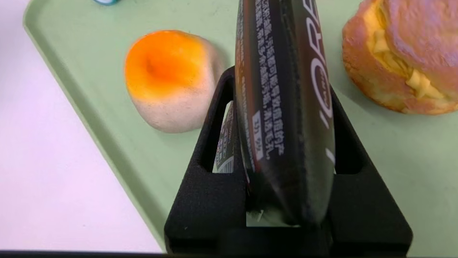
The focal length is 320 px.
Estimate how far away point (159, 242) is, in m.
0.165
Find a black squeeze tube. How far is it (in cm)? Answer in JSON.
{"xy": [283, 98], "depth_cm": 6.3}
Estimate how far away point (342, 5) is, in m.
0.213
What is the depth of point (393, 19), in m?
0.139
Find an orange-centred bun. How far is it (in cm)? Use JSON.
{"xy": [173, 64], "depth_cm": 18.1}
